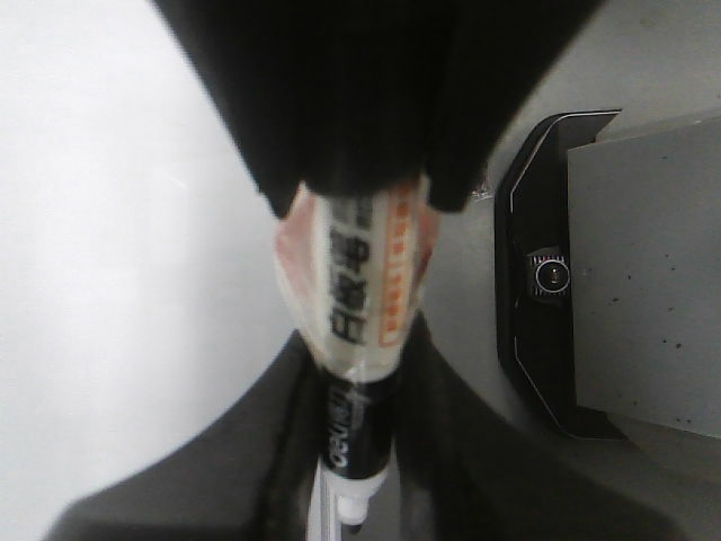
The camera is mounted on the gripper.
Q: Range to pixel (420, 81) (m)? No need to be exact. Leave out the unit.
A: 0.07
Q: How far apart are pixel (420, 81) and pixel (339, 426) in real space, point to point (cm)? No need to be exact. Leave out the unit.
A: 7
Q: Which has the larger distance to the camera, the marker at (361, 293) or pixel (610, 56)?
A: pixel (610, 56)
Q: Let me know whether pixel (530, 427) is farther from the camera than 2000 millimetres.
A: Nope
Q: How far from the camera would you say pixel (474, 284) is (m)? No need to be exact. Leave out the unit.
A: 1.02
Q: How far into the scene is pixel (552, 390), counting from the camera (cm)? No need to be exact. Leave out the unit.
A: 87
